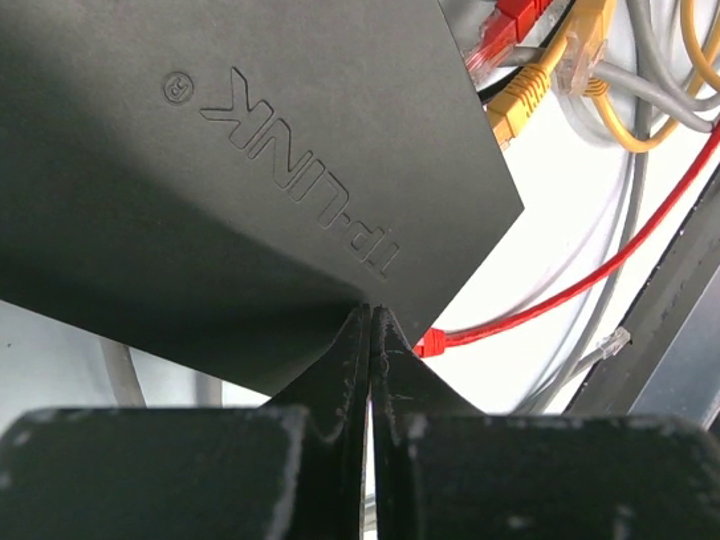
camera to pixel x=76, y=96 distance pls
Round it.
Approx. 9 centimetres.
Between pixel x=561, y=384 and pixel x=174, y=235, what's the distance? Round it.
Approx. 29 centimetres.
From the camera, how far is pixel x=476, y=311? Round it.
Approx. 25 centimetres.
